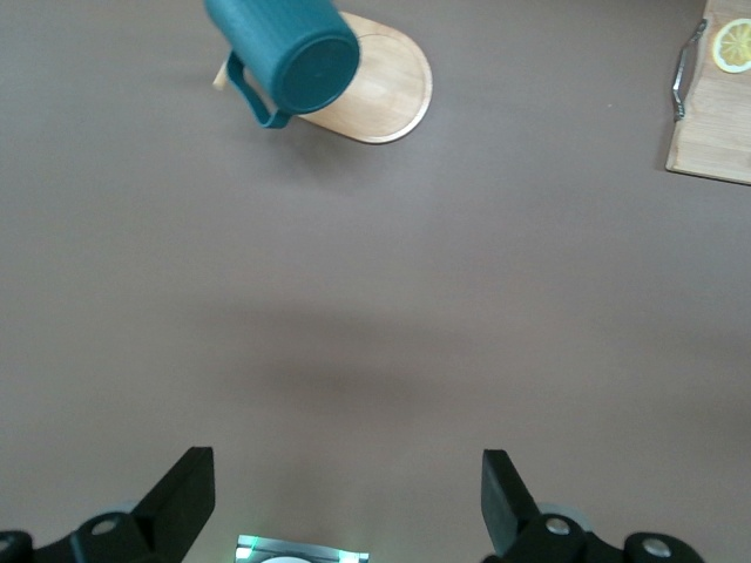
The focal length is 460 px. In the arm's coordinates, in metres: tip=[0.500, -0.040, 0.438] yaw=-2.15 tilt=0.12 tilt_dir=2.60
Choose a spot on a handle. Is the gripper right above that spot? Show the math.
Handle: pixel (270, 120)
Spot straight below the gripper: (369, 266)
Offset right in the image ≈ -0.085 m
Offset up in the image ≈ 0.162 m
Image right, in the arm's axes = (cos(yaw), sin(yaw)) = (cos(-2.15), sin(-2.15)) = (-0.547, -0.837)
Image up, in the arm's axes = (-sin(yaw), cos(yaw)) = (0.837, -0.547)
Move = offset right · image right + offset up · image up = -0.085 · (-0.547, -0.837) + 0.162 · (0.837, -0.547) = (0.182, -0.017) m
Goal = tip + move = (0.500, -0.040) + (0.182, -0.017) = (0.682, -0.057) m
Length of the move = √(0.182² + (-0.017)²) = 0.183 m
Lined up (within 0.02 m)? 0.183 ≥ 0.02, so no
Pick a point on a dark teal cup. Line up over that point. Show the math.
Dark teal cup: pixel (296, 46)
Spot straight below the gripper: (369, 266)
Offset right in the image ≈ -0.043 m
Offset up in the image ≈ 0.195 m
Image right, in the arm's axes = (cos(yaw), sin(yaw)) = (cos(-2.15), sin(-2.15)) = (-0.547, -0.837)
Image up, in the arm's axes = (-sin(yaw), cos(yaw)) = (0.837, -0.547)
Move = offset right · image right + offset up · image up = -0.043 · (-0.547, -0.837) + 0.195 · (0.837, -0.547) = (0.187, -0.071) m
Goal = tip + move = (0.500, -0.040) + (0.187, -0.071) = (0.687, -0.111) m
Length of the move = √(0.187² + (-0.071)²) = 0.200 m
Lined up before the move (within 0.02 m)? 0.200 ≥ 0.02, so no
